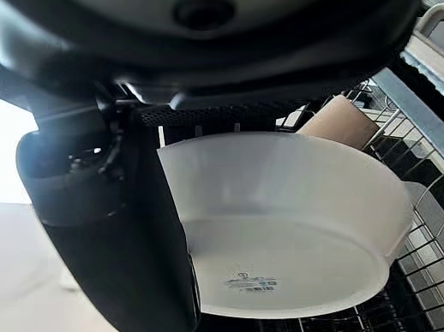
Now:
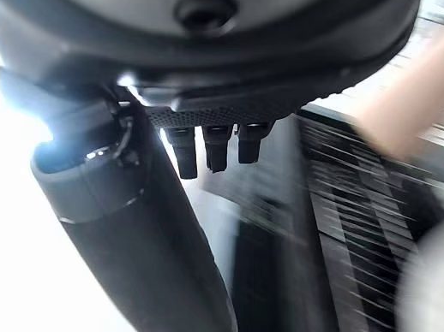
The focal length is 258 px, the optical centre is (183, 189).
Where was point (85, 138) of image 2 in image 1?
moved
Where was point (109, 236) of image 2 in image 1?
on the gripper
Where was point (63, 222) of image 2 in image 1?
on the gripper
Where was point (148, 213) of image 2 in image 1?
on the gripper
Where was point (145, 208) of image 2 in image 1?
on the gripper
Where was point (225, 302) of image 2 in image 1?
on the gripper
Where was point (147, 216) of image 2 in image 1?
on the gripper
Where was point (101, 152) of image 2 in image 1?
moved
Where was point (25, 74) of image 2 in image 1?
on the gripper
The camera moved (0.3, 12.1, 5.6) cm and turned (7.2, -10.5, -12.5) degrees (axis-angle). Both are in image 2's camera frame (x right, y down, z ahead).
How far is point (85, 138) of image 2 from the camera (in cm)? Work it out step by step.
Same point in image 1: it moved, so can't triangulate
Depth ≈ 5.8 cm
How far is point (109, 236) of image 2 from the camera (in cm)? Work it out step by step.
Same point in image 1: it moves with the camera, so can't triangulate
Depth ≈ 6.4 cm
